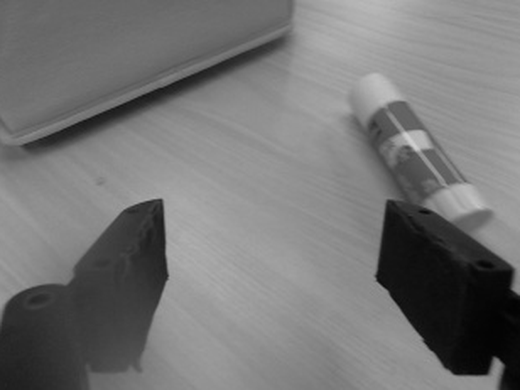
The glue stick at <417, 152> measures 1 inch across.
